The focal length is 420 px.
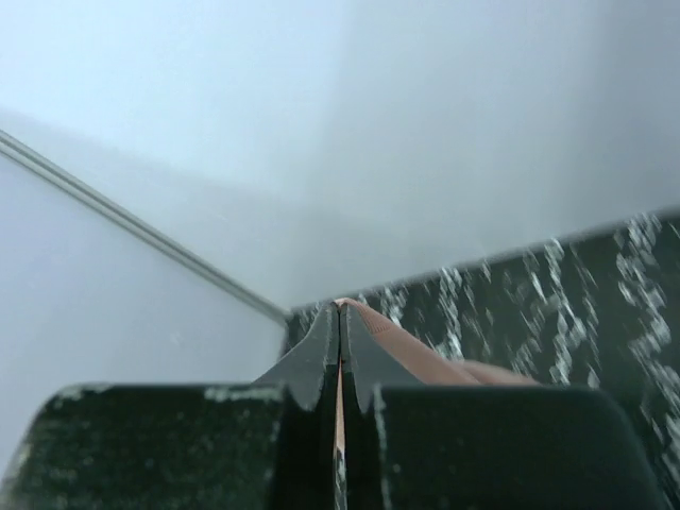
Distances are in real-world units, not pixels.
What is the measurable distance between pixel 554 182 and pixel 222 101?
0.547 m

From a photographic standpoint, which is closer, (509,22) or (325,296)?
(509,22)

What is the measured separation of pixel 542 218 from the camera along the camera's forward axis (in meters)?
0.748

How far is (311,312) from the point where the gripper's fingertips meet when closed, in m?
1.026

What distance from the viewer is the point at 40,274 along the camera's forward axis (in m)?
0.805

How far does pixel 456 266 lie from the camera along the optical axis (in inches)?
35.82

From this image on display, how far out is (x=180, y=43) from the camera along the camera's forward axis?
1.881 feet

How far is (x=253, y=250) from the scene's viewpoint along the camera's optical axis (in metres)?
0.985

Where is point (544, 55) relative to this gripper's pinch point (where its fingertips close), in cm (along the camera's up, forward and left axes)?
(27.3, 36.4, -25.1)

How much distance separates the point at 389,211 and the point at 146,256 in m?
0.588

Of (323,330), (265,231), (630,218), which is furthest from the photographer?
(265,231)

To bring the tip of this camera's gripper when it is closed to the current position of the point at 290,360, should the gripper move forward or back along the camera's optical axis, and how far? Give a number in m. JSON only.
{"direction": "back", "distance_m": 0.055}

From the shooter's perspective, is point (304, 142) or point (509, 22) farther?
point (304, 142)

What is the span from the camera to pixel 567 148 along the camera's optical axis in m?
0.618

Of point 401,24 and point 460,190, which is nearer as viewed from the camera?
point 401,24

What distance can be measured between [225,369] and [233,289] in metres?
0.209

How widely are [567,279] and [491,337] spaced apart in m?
0.168

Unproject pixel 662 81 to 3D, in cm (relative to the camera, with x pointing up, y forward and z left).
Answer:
(22.3, 51.6, -39.9)

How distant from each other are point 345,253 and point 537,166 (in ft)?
1.425

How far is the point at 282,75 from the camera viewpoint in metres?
0.593

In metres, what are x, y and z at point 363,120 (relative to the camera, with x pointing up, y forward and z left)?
(0.213, 0.636, -0.030)

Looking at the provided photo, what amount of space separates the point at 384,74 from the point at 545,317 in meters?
0.488

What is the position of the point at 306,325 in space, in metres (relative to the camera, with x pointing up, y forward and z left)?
(-0.182, 1.146, 0.104)

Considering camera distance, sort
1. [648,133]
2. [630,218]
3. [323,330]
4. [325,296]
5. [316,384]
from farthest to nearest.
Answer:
[325,296], [630,218], [648,133], [323,330], [316,384]

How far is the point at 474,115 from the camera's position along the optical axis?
0.598 metres

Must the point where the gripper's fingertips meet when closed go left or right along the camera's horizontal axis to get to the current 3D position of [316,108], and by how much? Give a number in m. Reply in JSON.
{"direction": "left", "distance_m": 0.041}

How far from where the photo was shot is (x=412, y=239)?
85.6cm
